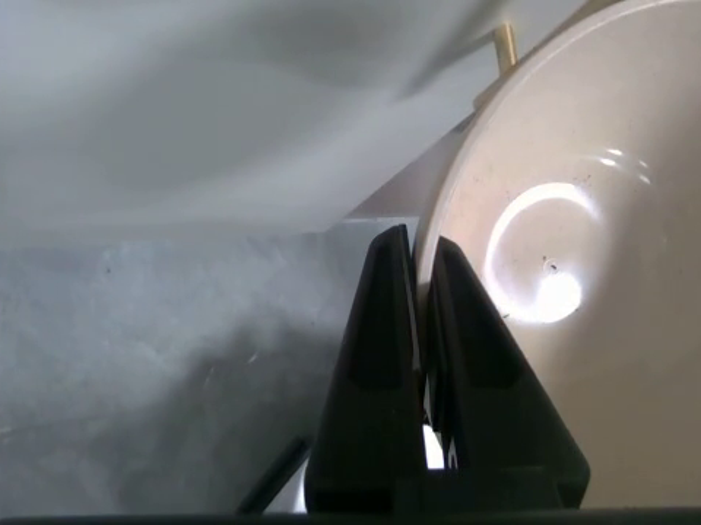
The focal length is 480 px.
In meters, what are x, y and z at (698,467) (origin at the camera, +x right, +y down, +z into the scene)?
(0.104, 0.062, 0.134)

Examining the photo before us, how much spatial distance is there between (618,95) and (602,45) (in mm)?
23

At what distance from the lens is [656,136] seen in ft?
0.47

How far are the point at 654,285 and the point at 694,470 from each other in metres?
0.06

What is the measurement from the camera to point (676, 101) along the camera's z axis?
13.2cm

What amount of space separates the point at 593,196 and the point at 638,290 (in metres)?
0.04

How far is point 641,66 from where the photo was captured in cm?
12.3

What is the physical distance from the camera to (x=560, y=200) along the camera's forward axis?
0.16 metres

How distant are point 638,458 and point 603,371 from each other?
0.096 ft

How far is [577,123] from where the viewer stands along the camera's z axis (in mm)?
138

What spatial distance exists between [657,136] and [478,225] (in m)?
0.06

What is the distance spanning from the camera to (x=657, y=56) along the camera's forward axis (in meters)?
0.12

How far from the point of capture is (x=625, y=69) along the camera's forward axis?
124mm

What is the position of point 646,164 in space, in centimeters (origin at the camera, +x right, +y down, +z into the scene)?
(9.7, -3.2, 14.9)

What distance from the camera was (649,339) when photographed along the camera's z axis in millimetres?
156

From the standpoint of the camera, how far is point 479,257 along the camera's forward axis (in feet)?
0.51

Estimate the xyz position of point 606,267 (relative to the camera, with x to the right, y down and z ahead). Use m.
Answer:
(0.090, 0.002, 0.160)

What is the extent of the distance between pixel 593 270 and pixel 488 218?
0.149ft
